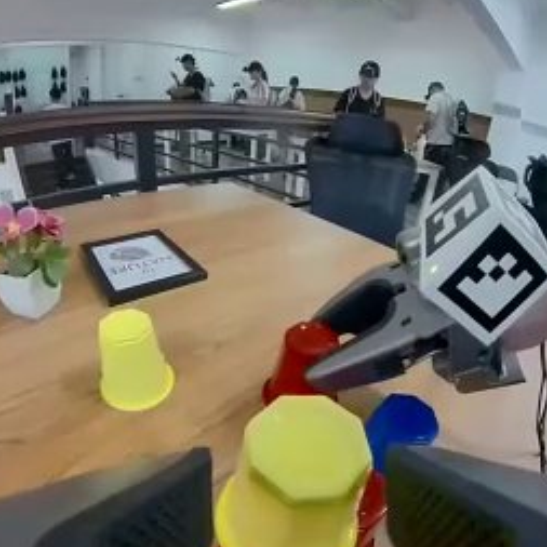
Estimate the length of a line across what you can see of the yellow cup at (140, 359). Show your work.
Real size ~ 5.4 cm
Opposite edges: (102, 359), (163, 359)
Size in pixels = 163 - 102 = 61 px
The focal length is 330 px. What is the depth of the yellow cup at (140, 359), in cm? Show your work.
Depth = focal length * real size / size in pixels = 330 * 5.4 / 61 = 29.2 cm
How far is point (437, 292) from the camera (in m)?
0.180
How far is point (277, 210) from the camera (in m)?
0.837
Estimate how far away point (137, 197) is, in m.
0.798
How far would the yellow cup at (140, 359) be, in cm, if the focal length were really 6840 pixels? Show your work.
Depth = focal length * real size / size in pixels = 6840 * 5.4 / 61 = 605.5 cm
